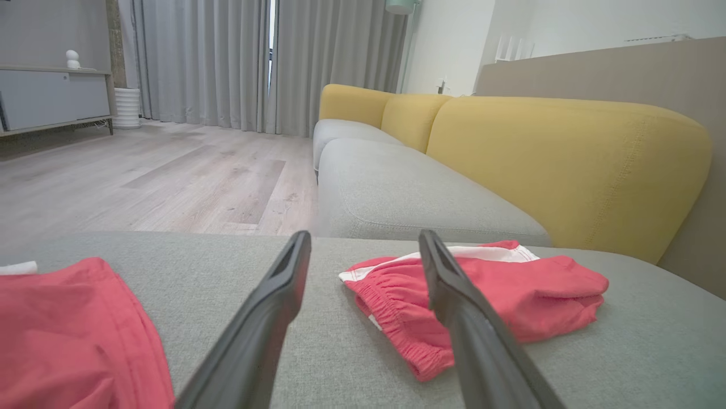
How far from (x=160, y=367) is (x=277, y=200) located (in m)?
1.340

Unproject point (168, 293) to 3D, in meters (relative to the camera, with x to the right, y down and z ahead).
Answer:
(-0.176, 0.069, 0.247)

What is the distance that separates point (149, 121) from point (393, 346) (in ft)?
12.517

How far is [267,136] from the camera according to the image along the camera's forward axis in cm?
311.6

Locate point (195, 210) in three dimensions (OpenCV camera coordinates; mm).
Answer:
(-740, -31, 1219)

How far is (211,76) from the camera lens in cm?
305.1

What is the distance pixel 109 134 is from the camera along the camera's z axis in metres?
2.198

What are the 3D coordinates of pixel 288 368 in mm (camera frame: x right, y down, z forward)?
(-54, 109, 199)

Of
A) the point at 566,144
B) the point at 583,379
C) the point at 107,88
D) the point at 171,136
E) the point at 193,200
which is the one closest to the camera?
the point at 583,379

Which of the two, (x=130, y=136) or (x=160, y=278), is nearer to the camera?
(x=160, y=278)

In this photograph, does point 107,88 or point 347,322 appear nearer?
point 347,322

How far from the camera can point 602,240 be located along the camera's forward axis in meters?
0.668

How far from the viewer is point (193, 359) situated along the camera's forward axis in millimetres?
194

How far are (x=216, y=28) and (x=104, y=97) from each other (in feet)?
4.692

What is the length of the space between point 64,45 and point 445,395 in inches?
129.49

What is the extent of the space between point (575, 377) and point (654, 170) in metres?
0.655

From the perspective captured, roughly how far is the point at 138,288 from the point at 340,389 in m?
0.208

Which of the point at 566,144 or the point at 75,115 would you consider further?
the point at 75,115

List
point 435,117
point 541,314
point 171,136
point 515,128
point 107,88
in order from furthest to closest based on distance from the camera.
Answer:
point 171,136, point 107,88, point 435,117, point 515,128, point 541,314

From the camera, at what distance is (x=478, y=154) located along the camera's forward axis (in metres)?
1.122

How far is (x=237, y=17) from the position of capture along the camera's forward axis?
9.417 feet

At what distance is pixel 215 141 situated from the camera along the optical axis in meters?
2.507

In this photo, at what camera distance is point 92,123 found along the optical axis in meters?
2.325
